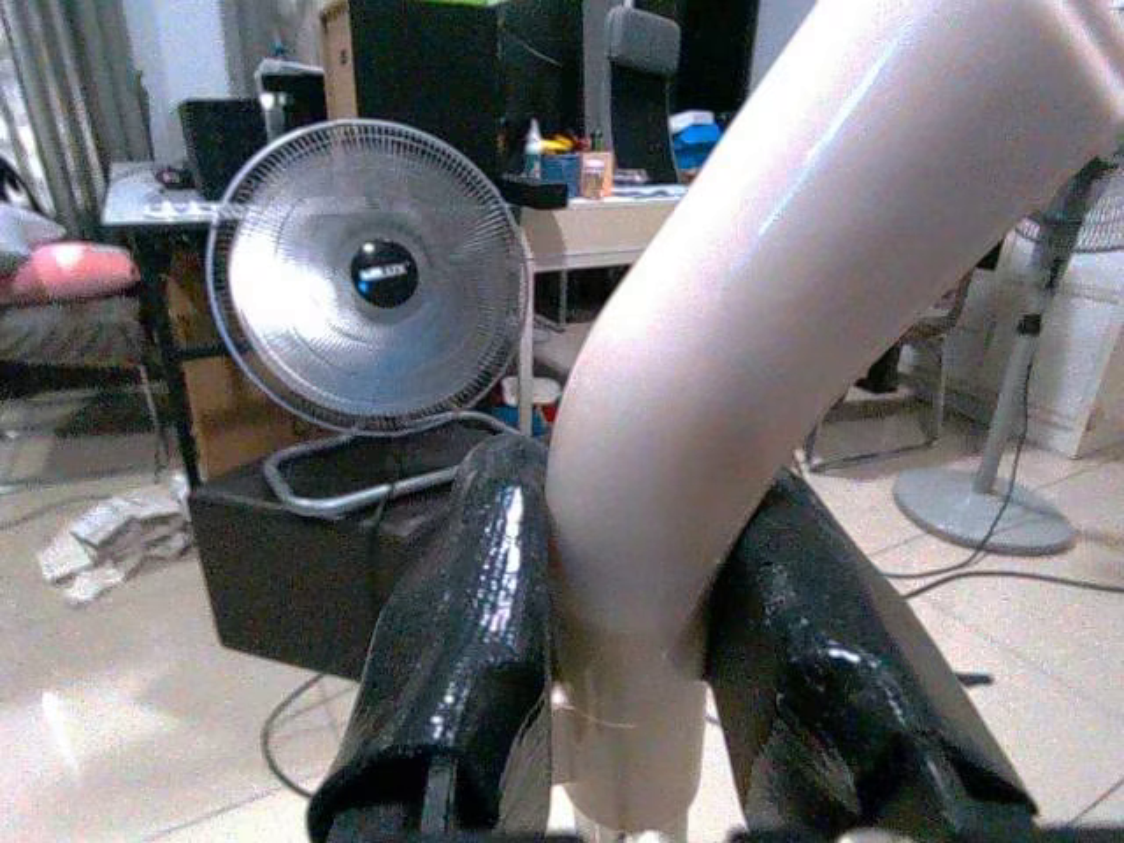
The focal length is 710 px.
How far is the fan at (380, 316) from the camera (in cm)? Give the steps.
Physical size ≈ 49.2 cm
Edges: (319, 125), (433, 483)
Size in pixels = √((433 - 319)² + (483 - 125)²) = 376 px
Distance = focal length · physical size / size in pixels = 710 · 49.2 / 376 = 92.9 cm
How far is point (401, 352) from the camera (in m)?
0.972
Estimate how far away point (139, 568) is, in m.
1.261
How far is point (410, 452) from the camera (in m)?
1.075
